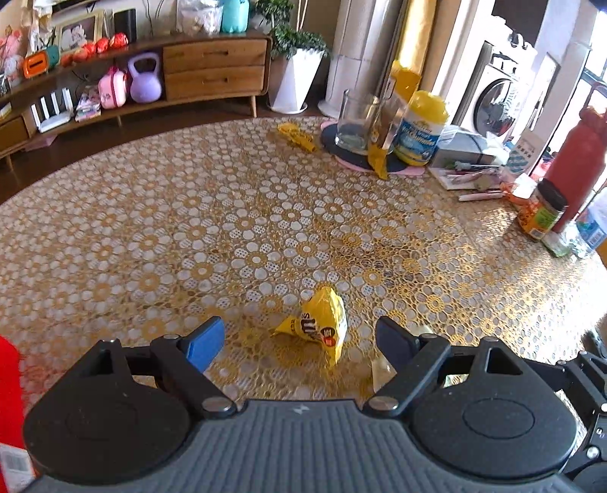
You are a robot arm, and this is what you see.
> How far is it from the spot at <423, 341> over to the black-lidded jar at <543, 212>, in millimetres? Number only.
382
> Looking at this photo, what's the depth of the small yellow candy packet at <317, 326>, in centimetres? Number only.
18.2
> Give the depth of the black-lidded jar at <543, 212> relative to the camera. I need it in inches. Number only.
11.9
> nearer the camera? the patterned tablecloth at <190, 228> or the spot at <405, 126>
patterned tablecloth at <190, 228>
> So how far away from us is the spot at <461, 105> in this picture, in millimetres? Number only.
1307
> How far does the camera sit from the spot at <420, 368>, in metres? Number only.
0.074
